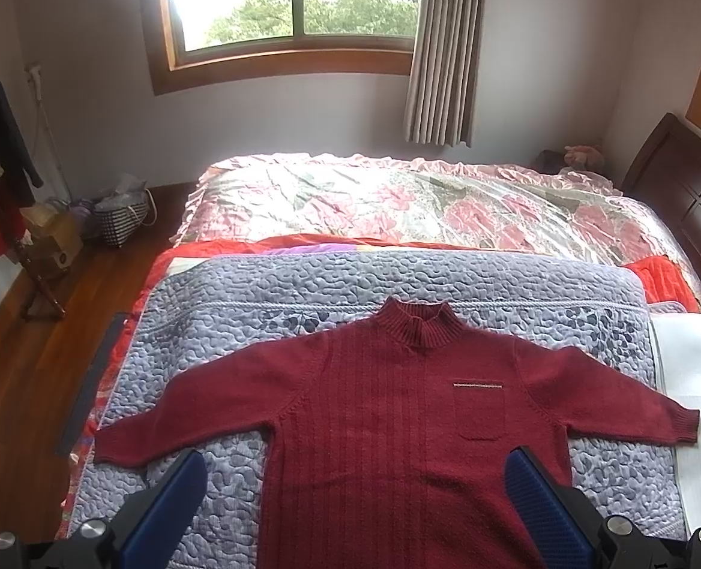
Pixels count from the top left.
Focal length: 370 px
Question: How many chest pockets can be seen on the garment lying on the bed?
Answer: There is one chest pocket.

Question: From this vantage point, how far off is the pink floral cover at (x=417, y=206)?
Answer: 133.2 cm.

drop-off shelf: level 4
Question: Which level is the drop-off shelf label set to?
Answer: The drop-off shelf is set to level 4.

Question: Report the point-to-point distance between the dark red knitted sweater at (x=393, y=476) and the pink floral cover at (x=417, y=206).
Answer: 104.4 cm.

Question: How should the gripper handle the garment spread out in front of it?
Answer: Grip gently, avoid snagging the fabric

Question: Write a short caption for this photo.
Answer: Knitwear laid out on a bed

